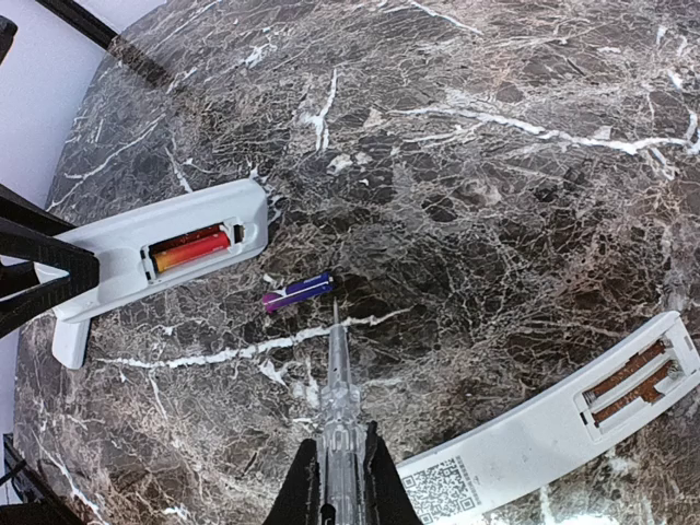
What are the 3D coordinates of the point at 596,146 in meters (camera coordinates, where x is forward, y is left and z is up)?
(0.161, -0.137, 0.062)

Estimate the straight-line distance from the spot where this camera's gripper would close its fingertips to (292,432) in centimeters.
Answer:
11.1

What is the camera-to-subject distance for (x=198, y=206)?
0.601 feet

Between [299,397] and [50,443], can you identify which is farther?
[50,443]

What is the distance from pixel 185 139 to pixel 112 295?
0.612ft

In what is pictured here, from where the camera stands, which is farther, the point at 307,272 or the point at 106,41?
the point at 106,41

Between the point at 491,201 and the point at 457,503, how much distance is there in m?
0.14

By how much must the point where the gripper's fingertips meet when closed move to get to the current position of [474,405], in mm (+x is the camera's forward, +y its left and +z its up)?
(66, -62, -14)

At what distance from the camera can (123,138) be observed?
36.2 centimetres

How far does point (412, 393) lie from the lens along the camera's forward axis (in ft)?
0.57

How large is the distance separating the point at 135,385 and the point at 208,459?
93 mm

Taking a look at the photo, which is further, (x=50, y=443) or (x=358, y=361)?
(x=50, y=443)

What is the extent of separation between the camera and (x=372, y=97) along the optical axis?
0.743 feet

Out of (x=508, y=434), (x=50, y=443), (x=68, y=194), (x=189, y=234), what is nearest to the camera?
(x=508, y=434)

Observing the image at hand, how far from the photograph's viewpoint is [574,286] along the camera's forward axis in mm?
152

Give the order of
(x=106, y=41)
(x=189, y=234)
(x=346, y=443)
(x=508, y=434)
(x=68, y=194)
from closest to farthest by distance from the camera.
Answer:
(x=346, y=443) → (x=508, y=434) → (x=189, y=234) → (x=68, y=194) → (x=106, y=41)

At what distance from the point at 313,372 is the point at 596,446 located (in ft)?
0.48

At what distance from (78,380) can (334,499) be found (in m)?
0.35

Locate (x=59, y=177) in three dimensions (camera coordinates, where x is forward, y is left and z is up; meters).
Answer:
(0.433, 0.410, 0.125)

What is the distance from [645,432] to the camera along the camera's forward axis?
12.0 centimetres

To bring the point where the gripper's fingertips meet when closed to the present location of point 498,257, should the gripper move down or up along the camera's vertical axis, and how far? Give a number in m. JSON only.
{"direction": "up", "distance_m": 0.055}

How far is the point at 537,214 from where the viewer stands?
16.8 centimetres

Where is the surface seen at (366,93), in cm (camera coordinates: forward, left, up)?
(23.0, -1.8, 11.2)

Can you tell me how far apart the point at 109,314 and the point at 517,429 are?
1.053 ft

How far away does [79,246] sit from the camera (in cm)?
14.8

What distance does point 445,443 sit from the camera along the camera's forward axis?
0.500ft

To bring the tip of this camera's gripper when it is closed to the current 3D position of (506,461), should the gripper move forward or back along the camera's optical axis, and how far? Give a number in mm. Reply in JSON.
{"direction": "forward", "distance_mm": 35}
